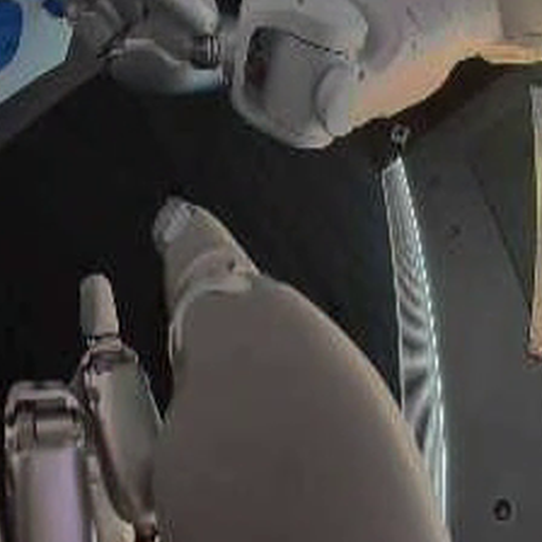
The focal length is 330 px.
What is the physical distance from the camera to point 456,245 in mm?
1917

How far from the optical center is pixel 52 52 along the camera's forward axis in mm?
301

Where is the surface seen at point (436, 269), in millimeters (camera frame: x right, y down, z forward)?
(1017, -39, 1928)

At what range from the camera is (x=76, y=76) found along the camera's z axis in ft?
1.416

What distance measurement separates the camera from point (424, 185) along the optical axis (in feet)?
7.799

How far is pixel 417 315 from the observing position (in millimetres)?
1819

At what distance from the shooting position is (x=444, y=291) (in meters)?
1.807

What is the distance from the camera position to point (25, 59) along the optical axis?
0.841 feet

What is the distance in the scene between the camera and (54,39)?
0.291 metres

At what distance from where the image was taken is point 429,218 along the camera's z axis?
7.162ft

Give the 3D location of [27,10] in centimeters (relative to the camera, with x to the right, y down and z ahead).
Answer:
(-20.2, -20.8, 21.6)
